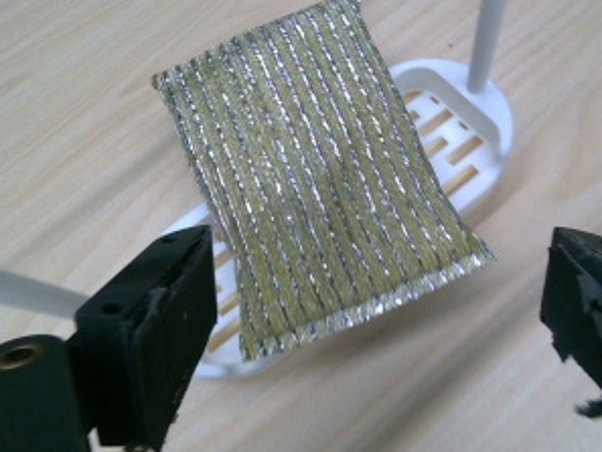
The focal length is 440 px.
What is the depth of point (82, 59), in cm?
24.7
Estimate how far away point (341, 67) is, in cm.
17.4
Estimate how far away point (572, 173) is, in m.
0.188
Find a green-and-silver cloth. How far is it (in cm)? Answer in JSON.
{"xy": [347, 236], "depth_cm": 15.7}
